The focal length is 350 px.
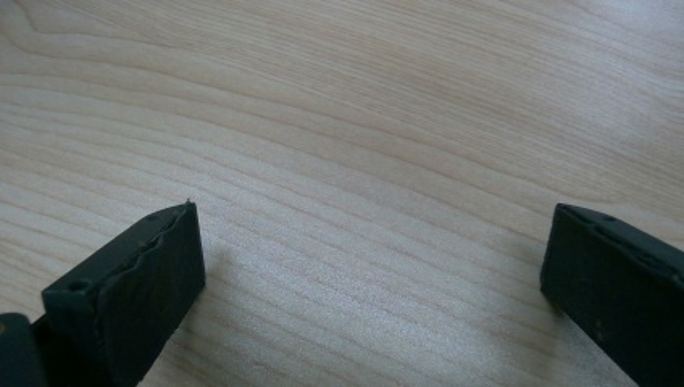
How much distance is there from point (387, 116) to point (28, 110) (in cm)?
12.7

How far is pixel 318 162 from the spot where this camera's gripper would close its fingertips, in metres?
0.023

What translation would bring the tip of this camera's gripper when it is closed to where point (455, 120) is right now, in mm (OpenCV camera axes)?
(30, -32, 7)

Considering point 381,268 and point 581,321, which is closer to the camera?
point 581,321

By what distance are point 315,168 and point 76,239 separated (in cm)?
7.3

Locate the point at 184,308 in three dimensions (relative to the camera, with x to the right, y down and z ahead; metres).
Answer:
(-0.033, 0.025, 0.074)

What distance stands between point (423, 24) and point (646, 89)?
0.276 feet

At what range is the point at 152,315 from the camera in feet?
0.207

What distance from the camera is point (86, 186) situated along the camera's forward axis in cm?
10.9

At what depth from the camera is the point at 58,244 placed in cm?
10.1

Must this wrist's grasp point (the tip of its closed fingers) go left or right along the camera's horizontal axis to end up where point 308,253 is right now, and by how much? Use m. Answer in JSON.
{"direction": "left", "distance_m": 0.018}

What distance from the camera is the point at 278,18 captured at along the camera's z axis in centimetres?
14.4

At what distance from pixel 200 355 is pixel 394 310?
0.165 feet

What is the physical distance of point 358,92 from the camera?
125 mm

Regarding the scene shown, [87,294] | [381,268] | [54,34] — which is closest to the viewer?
[87,294]

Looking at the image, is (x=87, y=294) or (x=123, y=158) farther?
(x=123, y=158)

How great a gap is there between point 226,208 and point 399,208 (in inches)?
2.04

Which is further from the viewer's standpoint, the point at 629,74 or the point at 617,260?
the point at 629,74

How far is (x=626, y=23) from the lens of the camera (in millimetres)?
141

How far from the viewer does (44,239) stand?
0.101 meters

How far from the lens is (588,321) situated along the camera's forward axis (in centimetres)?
7.3

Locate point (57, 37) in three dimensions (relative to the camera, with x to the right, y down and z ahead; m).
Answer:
(-0.114, -0.062, 0.140)

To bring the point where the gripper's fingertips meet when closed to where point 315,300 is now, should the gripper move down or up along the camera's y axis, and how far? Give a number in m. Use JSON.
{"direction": "down", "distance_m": 0.022}

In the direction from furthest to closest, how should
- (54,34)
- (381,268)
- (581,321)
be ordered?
1. (54,34)
2. (381,268)
3. (581,321)

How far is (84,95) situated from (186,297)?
9.7cm

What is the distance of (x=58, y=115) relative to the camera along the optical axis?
0.122 meters

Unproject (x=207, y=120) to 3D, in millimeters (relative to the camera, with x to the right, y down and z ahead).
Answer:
(-46, -25, 120)
